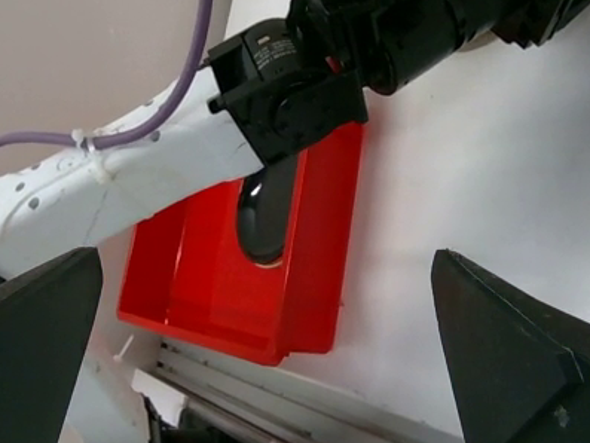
What's the depth to the surface at column 263, row 198? Roughly is fine.
26 in
What's the depth to the surface at column 55, row 100? Roughly is fine.
35 in
What's the depth to the surface at column 410, row 317? Roughly is fine.
20 in
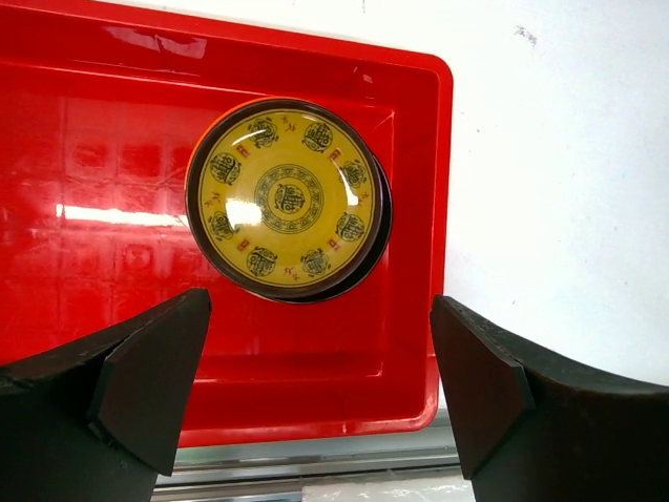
What's the depth to the surface at column 338, row 59? Roughly is fine.
12 in
What's the depth to the surface at column 45, row 148? Roughly is fine.
13 in
What's the depth to the surface at column 355, row 51? Roughly is fine.
12 in
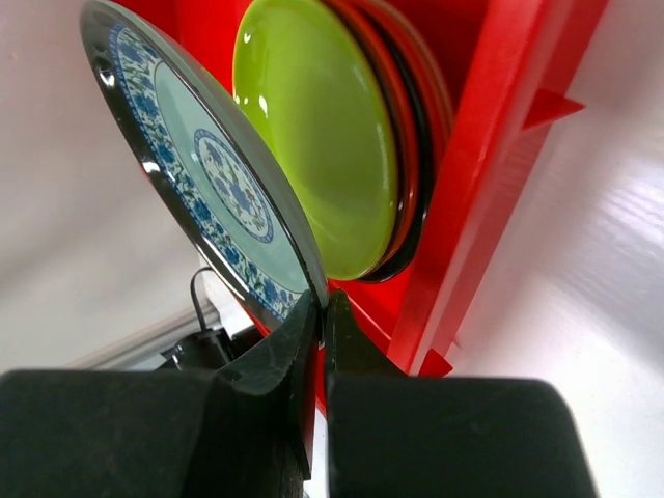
What's the depth to the surface at column 223, row 209? Roughly is fine.
8 in
What's the depth to the surface at column 572, row 295? Roughly is fine.
7 in
What's the depth to the surface at column 644, row 238? Roughly is fine.
6 in
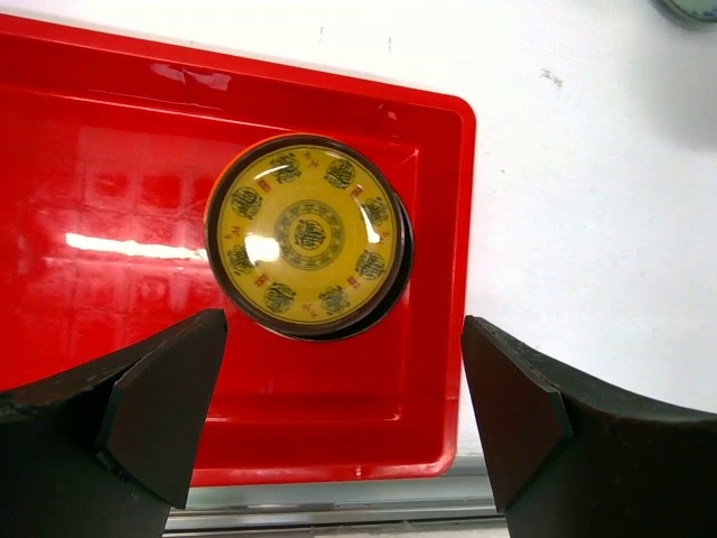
What's the depth to the surface at column 359, row 101? Roughly is fine.
13 in
What's the depth to the surface at column 567, row 321? Roughly is fine.
18 in
What's the depth to the surface at column 179, row 502? Roughly is fine.
5 in
